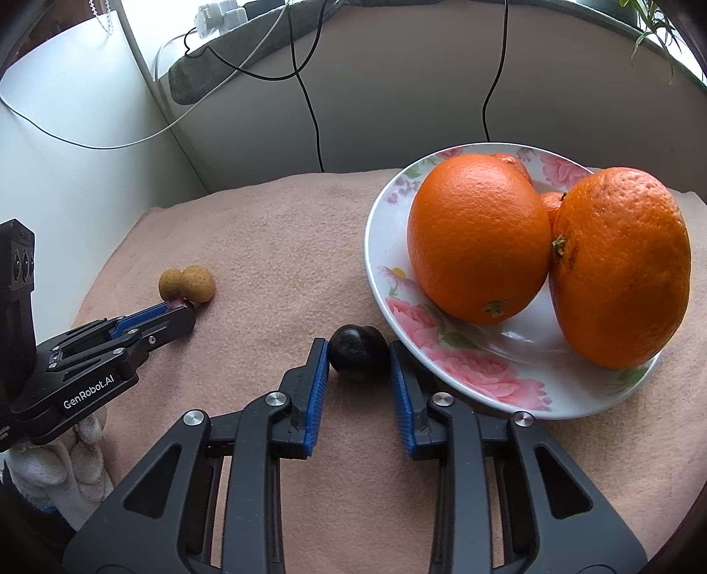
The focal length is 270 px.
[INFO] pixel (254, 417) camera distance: 67 millimeters
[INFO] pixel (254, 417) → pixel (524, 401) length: 85 millimeters
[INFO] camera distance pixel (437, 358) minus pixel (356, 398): -27 millimeters
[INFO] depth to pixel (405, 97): 279 millimeters
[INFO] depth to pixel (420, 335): 98 millimeters
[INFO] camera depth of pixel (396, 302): 109 millimeters
